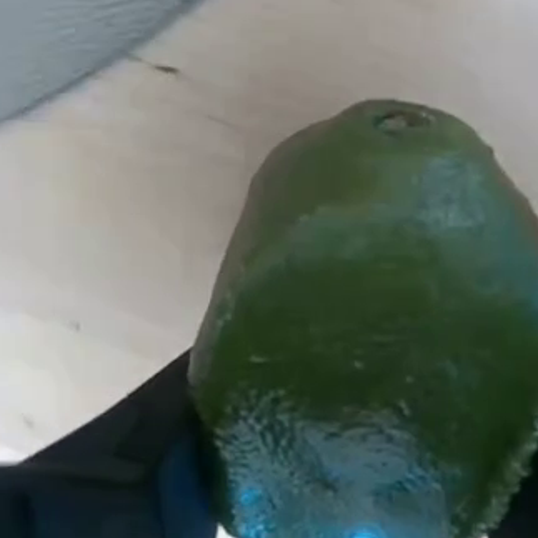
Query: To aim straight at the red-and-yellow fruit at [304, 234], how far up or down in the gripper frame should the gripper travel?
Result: No red-and-yellow fruit visible.
